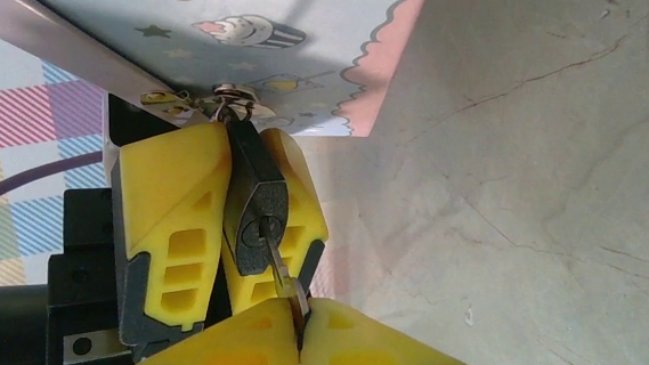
A ruler laid along the padlock would read about 4.1 centimeters.
The camera's distance to the padlock comes out to 10.8 centimeters.
